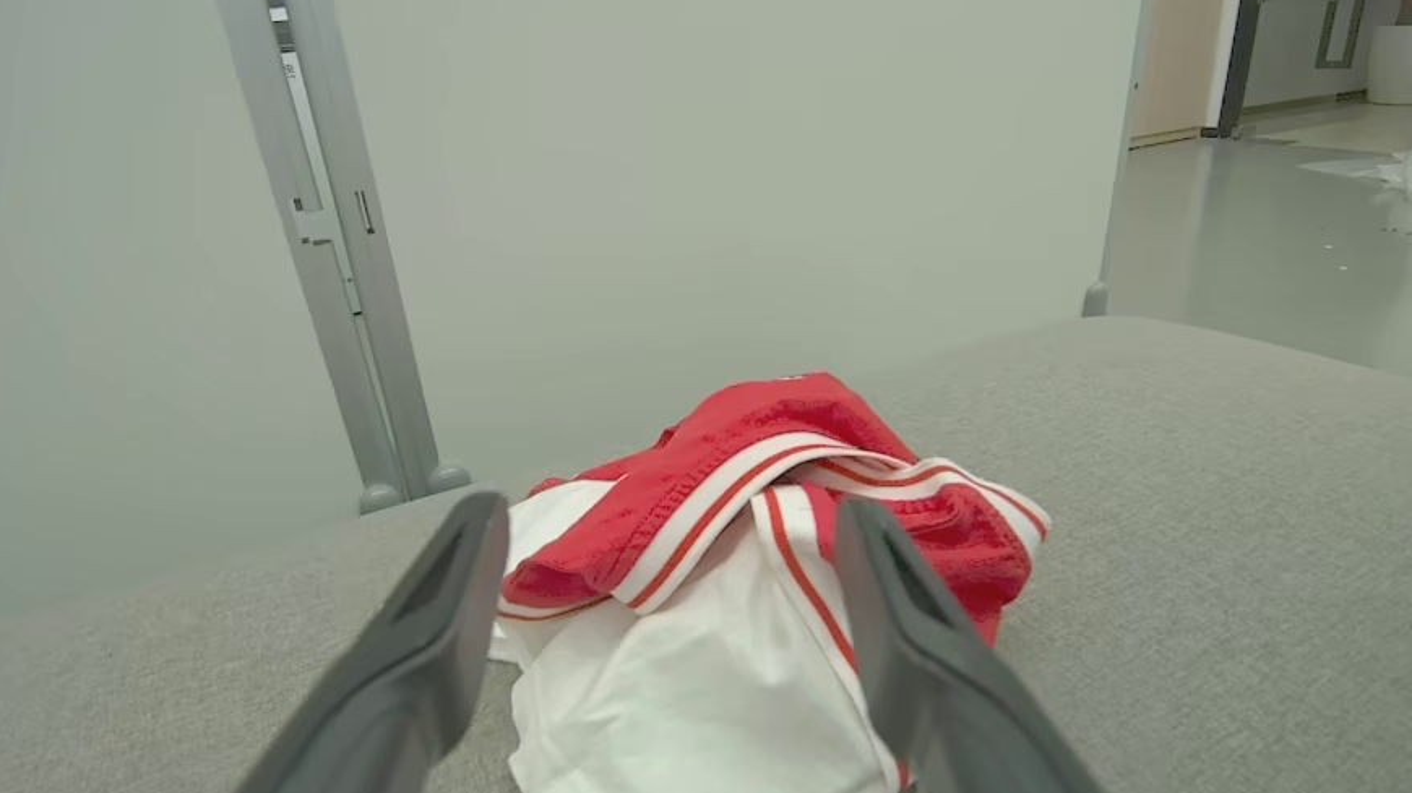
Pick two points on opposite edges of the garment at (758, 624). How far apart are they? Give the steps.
True size ≈ 18.1 cm
Opposite edges: (516, 751), (1017, 491)
Size in pixels = √((1017 - 516)² + (751 - 491)²) = 564 px
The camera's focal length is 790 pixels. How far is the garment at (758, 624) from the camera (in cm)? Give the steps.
Distance from the camera = focal length × true size / size in pixels = 790 × 18.1 / 564 = 25.4 cm
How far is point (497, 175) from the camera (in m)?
0.706
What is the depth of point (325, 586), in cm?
37.6
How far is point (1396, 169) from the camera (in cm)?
258.7
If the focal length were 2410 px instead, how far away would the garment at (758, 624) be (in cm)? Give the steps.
Distance from the camera = focal length × true size / size in pixels = 2410 × 18.1 / 564 = 77.3 cm
